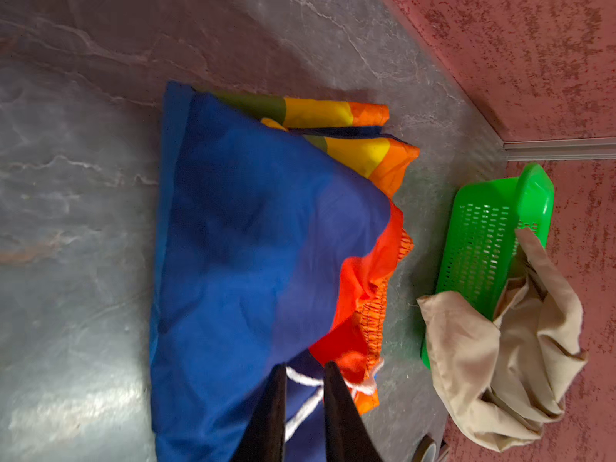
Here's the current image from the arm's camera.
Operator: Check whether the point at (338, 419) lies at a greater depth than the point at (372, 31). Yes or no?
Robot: no
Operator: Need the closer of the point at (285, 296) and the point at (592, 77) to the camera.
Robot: the point at (285, 296)
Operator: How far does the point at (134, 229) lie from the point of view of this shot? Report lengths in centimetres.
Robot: 15.6 centimetres
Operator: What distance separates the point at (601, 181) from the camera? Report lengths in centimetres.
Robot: 53.3 centimetres
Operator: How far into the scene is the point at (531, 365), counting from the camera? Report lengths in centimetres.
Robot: 33.6 centimetres
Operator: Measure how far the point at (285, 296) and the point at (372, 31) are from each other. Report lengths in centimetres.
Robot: 25.6 centimetres
